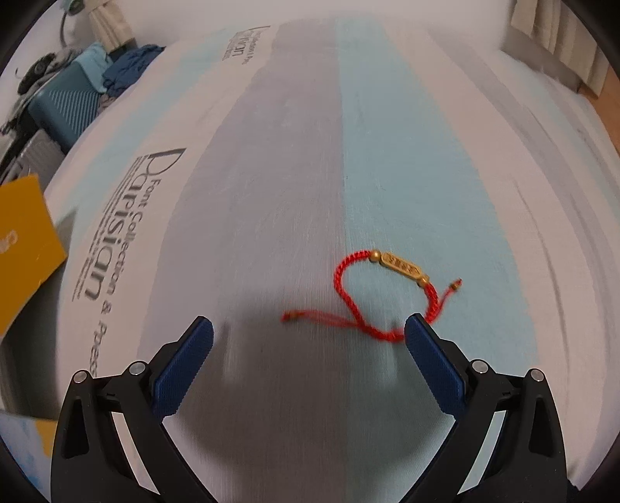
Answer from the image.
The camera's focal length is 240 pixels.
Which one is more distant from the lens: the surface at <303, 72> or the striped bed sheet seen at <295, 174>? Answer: surface at <303, 72>
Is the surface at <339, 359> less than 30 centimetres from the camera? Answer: Yes
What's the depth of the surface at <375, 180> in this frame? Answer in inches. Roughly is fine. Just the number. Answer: 7
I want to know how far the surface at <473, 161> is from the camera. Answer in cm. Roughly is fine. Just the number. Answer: 19
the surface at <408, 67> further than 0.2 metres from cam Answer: Yes
